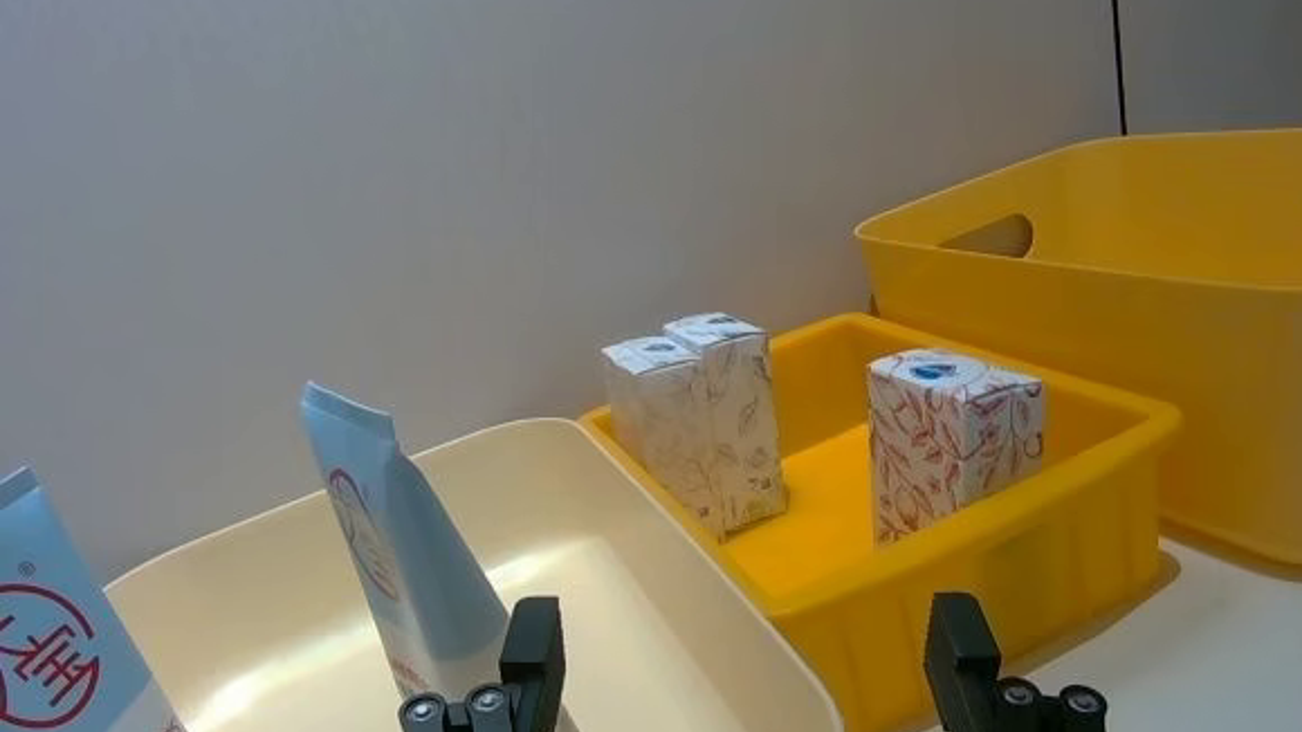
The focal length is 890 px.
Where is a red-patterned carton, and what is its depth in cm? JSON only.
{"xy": [955, 421], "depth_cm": 29.8}
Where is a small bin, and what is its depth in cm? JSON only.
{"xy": [1060, 546], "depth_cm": 31.1}
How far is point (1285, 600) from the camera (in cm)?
32.3
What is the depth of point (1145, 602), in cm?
33.9
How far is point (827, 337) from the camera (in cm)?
51.0
